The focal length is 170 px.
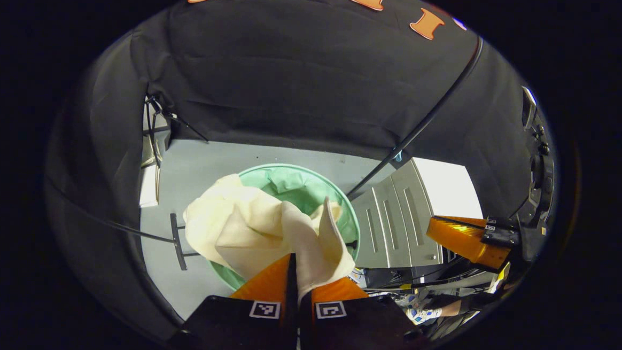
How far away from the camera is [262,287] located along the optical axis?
83 mm

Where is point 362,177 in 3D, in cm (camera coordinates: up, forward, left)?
(-1.4, 107.2, -33.5)

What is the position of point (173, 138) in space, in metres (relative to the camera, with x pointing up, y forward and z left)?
(0.274, 0.804, 0.863)

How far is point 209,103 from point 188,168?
1.358ft

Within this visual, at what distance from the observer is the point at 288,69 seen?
0.582 metres

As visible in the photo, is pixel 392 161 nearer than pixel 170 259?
No

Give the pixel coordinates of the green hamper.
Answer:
(300,186)

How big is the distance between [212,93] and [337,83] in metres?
0.581

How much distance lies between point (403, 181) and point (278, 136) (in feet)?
2.461

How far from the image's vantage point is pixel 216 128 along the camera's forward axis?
0.842 m

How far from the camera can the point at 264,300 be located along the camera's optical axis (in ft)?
0.228

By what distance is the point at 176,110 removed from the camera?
25.23 inches

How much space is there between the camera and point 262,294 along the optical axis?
0.249ft

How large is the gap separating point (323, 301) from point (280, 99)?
841mm

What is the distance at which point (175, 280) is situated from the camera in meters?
0.445

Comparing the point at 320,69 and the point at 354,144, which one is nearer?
the point at 320,69

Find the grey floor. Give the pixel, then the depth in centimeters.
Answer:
[199,168], 79.0 centimeters

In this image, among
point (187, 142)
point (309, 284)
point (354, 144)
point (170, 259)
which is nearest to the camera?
point (309, 284)

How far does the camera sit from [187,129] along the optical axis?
30.26 inches

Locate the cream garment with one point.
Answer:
[257, 226]
